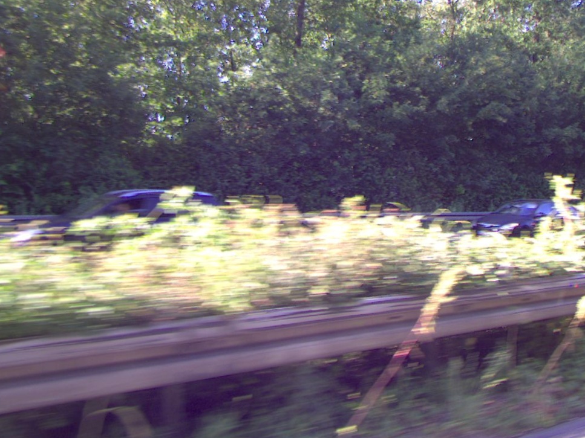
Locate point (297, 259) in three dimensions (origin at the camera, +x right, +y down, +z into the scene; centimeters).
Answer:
(3, 24, 364)

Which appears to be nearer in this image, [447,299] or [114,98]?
[447,299]

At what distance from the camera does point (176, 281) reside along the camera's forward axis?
3.74 m

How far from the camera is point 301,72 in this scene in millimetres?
24381

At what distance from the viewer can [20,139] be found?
18609 mm

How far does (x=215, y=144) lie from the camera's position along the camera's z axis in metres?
22.2

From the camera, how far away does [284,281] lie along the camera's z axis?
3.56 meters

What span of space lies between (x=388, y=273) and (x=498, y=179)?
27.7 metres

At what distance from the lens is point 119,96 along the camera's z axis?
2042 cm

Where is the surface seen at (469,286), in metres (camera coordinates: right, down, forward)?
(1.23, 0.45, 4.17)

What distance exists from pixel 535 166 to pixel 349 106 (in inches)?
505

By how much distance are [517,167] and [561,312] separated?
27.3m

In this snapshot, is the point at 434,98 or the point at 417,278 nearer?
the point at 417,278

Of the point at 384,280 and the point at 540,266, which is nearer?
the point at 384,280

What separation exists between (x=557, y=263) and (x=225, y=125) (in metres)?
19.5

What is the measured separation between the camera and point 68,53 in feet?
61.8

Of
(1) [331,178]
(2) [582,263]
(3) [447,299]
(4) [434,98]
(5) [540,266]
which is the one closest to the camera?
(3) [447,299]

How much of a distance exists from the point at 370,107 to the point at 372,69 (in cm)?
176

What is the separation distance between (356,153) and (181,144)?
7502mm

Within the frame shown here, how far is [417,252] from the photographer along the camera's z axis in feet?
14.2

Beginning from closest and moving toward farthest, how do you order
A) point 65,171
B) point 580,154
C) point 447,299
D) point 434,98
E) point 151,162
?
point 447,299 → point 65,171 → point 151,162 → point 434,98 → point 580,154

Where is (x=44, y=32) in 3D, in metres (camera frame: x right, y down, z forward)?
(-7.46, -5.41, 17.65)

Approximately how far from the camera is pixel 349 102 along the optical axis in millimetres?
23765
